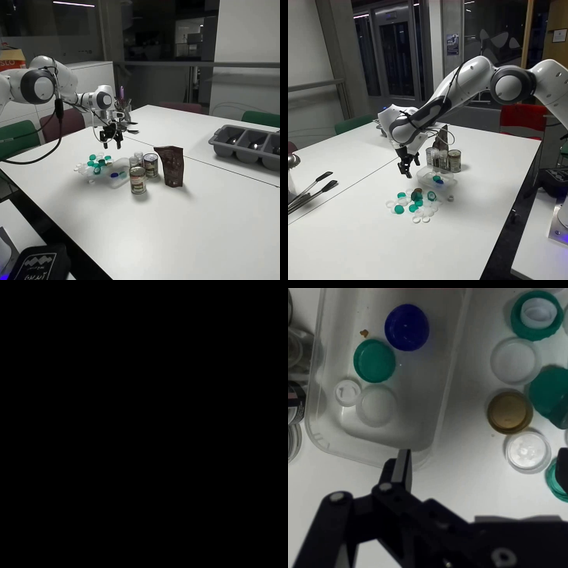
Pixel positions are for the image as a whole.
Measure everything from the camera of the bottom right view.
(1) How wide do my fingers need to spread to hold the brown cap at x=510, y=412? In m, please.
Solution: About 0.040 m.
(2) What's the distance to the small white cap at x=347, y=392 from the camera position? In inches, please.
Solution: About 10.4 in.
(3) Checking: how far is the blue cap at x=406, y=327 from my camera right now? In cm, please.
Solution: About 24.4 cm.
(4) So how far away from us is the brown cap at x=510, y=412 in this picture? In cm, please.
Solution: About 24.3 cm.
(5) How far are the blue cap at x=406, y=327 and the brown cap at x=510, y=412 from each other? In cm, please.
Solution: About 12.3 cm.
